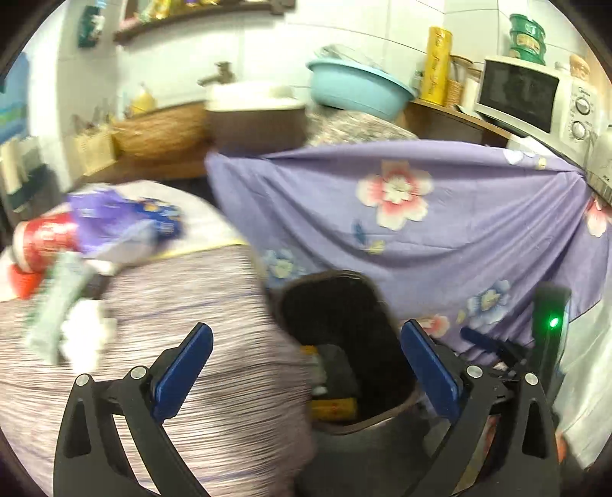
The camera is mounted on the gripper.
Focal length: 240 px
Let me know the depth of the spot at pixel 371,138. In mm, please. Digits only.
512
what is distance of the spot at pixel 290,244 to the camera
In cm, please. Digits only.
61.4
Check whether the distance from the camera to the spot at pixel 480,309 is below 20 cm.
no
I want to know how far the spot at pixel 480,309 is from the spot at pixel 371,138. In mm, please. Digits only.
497
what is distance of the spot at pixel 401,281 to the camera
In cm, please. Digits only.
55.1
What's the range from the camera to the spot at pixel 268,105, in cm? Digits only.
42.1
